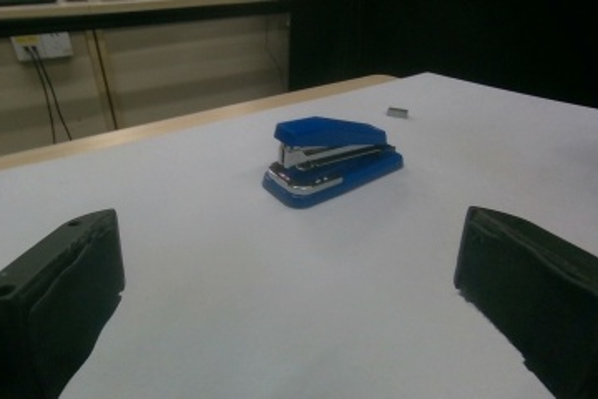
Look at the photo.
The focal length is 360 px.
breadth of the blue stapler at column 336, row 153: 6.7 cm
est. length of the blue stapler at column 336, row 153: 11.3 cm
